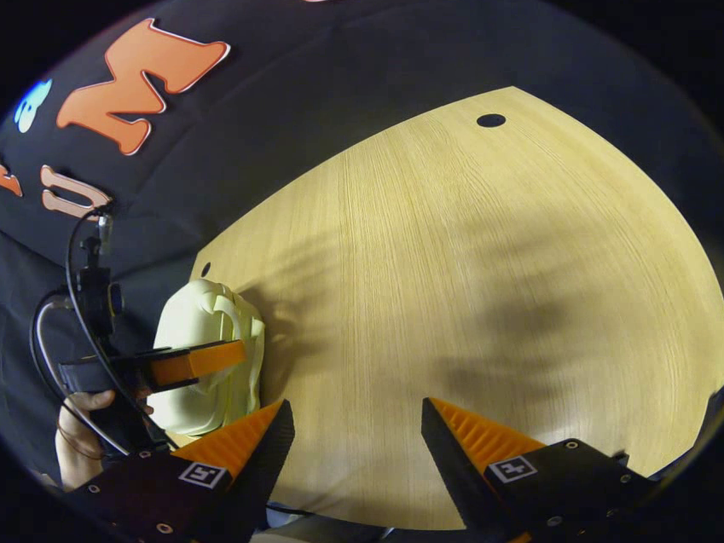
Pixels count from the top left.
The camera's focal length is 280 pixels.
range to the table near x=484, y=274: 297 mm
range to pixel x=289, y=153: 554 mm
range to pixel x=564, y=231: 258 mm
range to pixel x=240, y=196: 652 mm
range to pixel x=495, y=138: 374 mm
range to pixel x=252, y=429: 104 mm
